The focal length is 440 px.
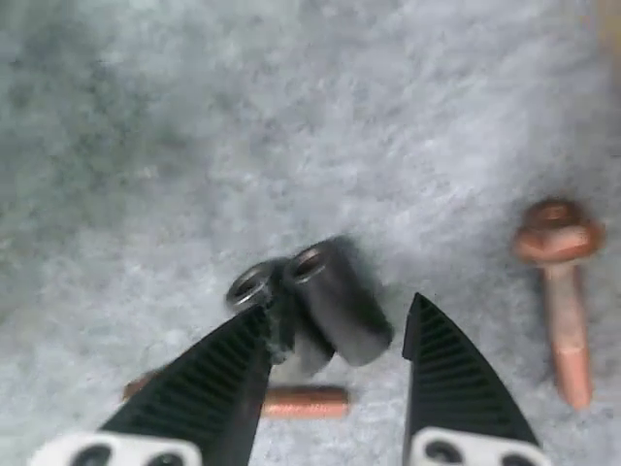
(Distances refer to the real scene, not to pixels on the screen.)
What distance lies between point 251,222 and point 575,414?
130mm

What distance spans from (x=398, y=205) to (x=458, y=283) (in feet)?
0.105

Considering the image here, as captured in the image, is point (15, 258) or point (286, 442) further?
point (286, 442)

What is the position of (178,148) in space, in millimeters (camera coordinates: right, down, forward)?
(-37, -22, 114)

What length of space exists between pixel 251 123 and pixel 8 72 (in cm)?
6.0

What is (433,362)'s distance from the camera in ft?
0.310

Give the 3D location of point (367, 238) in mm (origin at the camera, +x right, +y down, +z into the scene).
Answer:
(13, 1, 124)

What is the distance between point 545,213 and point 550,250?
11mm

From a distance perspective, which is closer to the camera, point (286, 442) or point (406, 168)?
point (406, 168)

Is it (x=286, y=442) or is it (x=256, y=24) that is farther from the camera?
(x=286, y=442)

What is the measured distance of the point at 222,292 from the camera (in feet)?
0.439

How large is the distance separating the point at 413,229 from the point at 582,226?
0.040 m

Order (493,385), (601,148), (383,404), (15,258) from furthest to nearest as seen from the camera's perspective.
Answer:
(383,404)
(15,258)
(601,148)
(493,385)

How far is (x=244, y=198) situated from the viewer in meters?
0.120

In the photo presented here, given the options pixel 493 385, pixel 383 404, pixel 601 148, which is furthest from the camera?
pixel 383 404

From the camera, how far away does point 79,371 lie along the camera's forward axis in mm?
151

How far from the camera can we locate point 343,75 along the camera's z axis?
0.342ft

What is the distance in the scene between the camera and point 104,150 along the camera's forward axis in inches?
4.52

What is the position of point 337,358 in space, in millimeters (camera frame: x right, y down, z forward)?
(6, 41, 145)

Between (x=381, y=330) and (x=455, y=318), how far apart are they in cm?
2.4

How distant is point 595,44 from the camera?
3.93 inches

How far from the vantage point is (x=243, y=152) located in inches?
4.48

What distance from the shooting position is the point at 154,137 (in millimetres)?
113
